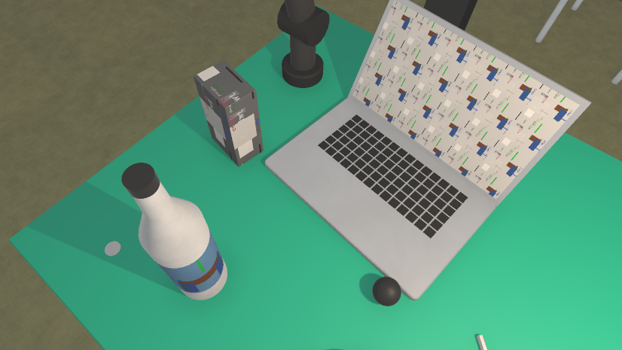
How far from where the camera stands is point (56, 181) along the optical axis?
1.427m

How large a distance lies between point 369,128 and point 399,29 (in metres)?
0.188

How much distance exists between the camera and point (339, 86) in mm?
844

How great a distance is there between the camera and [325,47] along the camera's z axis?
0.907 m

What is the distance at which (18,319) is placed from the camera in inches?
46.13

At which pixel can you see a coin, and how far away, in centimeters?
(112, 248), 63.3 centimeters

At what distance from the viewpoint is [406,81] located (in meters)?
0.716

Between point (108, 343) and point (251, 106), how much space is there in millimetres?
410

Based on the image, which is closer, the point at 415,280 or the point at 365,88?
the point at 415,280

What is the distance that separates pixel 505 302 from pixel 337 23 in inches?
27.78

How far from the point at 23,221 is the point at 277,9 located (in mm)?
1466

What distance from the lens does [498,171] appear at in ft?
2.176

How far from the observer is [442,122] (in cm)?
69.8

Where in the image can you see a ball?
(386, 291)

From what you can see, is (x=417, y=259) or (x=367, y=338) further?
(x=417, y=259)

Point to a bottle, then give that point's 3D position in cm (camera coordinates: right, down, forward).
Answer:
[175,235], at (-14.8, 6.6, 42.6)

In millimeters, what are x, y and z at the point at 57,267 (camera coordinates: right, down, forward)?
(-403, 147, 616)

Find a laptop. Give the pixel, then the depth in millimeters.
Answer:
(424, 144), 735 millimeters

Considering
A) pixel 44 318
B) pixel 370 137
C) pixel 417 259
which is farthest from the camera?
pixel 44 318

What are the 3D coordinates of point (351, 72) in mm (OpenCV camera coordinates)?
(90, -228, 866)

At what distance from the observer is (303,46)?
2.497 feet
